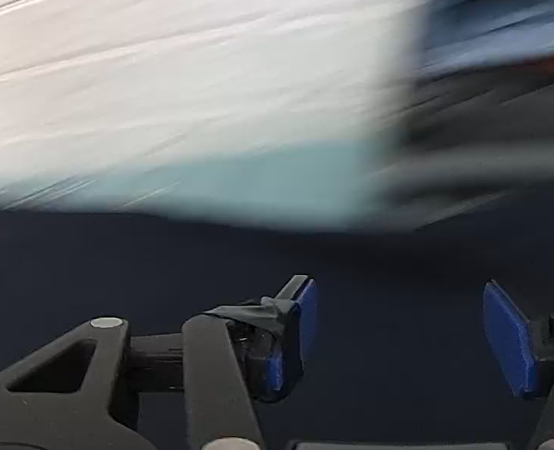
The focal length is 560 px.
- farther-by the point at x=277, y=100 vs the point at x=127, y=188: 89 mm
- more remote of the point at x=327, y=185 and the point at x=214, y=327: the point at x=327, y=185
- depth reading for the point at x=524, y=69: 236 mm
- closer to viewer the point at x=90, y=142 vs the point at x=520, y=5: the point at x=520, y=5
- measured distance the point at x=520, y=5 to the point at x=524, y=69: 31 mm
